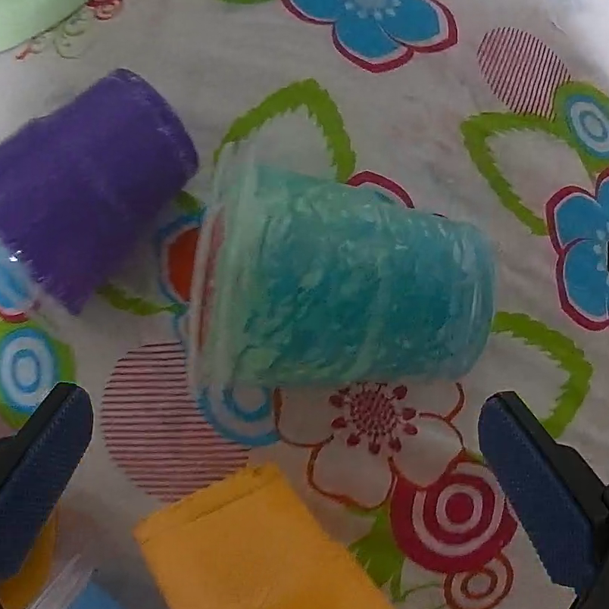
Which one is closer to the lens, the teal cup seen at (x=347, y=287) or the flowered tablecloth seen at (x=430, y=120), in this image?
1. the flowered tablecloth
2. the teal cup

2.

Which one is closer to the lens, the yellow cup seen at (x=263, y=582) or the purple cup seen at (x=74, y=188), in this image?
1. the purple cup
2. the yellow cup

2.

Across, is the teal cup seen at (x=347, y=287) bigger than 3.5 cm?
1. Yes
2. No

1.

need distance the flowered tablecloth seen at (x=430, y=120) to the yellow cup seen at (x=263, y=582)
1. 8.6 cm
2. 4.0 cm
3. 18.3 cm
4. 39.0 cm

3.

